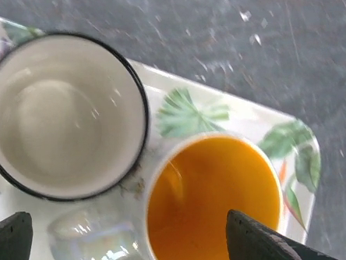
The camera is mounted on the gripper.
- the cream cup seen at (63, 116) left/right from fingers (meters; use signs: + is left): +0.051
- distance, fingertips to the orange-inside cup seen at (213, 210) (meters): 0.114
- the cream cup seen at (63, 116) approach depth from the fingertips (meters): 0.126
